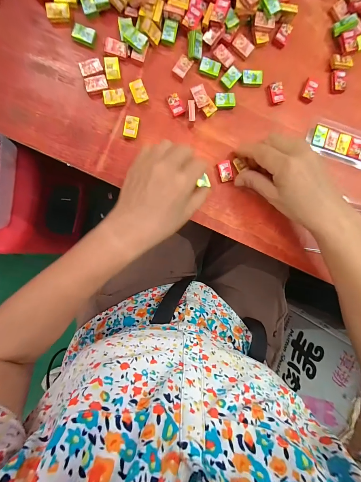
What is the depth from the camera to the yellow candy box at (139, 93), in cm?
27.7
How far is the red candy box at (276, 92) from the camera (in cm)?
29.2
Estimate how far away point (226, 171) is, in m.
0.291
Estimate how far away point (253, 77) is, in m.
0.284
